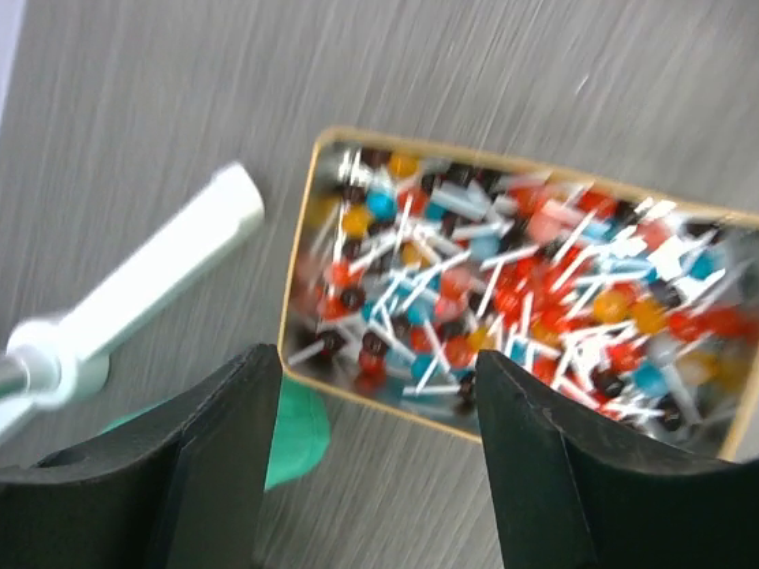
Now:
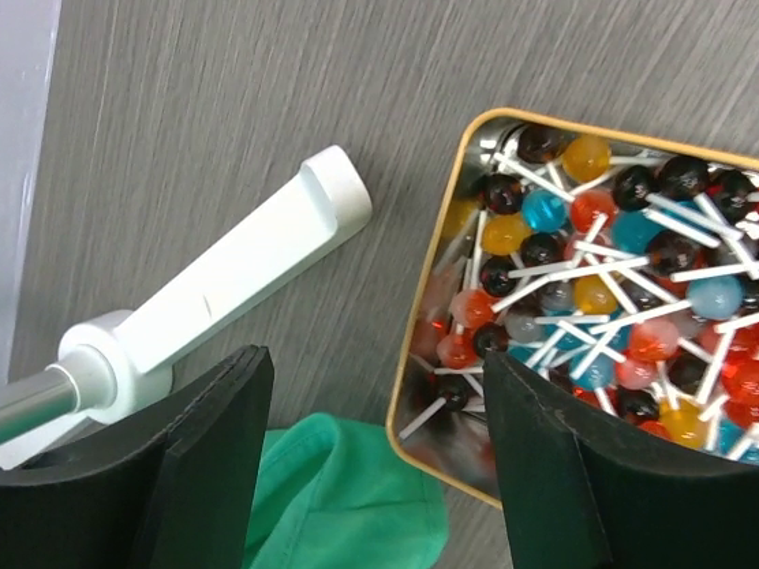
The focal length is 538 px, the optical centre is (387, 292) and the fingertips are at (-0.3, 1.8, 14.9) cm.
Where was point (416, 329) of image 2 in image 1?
[295, 290]
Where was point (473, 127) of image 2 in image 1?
[319, 144]
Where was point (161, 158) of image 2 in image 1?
[99, 185]
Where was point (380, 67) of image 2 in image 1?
[268, 109]
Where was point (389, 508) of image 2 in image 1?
[283, 418]
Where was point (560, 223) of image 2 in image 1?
[391, 208]
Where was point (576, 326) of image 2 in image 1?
[405, 277]
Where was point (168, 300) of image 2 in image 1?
[106, 295]
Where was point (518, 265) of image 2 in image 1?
[366, 241]
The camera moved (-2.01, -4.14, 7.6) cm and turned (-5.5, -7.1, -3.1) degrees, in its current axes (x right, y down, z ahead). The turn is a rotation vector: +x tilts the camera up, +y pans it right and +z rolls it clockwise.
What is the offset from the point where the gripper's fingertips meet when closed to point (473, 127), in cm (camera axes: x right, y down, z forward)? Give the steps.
In image 1: (319, 144)
Lens distortion: small
Without the rotation = (319, 144) rotated by (5.5, 7.1, 3.1) degrees = (395, 86)
Parallax in x = 395 - 473 = -78 px
Pixels from centre = 395 - 387 = 8 px
Depth = (focal length * move right - pixels from centre * move ahead) / parallax = (538 * (-2.01) - 8 * 7.6) / (-78) = (-1081.38 - 60.8) / (-78) = -1142.18 / (-78) = 14.6 cm
Right of the camera = (x - centre x) * depth / focal length = (473 - 387) * 14.6 / 538 = 2.3 cm
Down from the camera = (y - centre y) * depth / focal length = (127 - 292) * 14.6 / 538 = -4.5 cm
From the fingertips = (right, down, depth) - fingertips = (2.3, -4.5, 14.6) - (-0.3, 1.8, 14.9) = (2.6, -6.3, -0.3) cm
Between the fingers? no
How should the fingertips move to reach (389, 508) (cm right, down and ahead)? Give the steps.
In image 1: (283, 418)
Lens distortion: small
Without the rotation = (283, 418) rotated by (5.5, 7.1, 3.1) degrees = (347, 359)
Parallax in y = 359 - 508 = -149 px
Pixels from centre = 359 - 292 = 67 px
Depth = (focal length * move down - pixels from centre * move ahead) / parallax = (538 * (-4.14) - 67 * 7.6) / (-149) = (-2227.32 - 509.2) / (-149) = -2736.52 / (-149) = 18.4 cm
Right of the camera = (x - centre x) * depth / focal length = (389 - 387) * 18.4 / 538 = 0.1 cm
Down from the camera = (y - centre y) * depth / focal length = (508 - 292) * 18.4 / 538 = 7.4 cm
From the fingertips = (right, down, depth) - fingertips = (0.1, 7.4, 18.4) - (-0.3, 1.8, 14.9) = (0.4, 5.6, 3.5) cm
Between the fingers? no
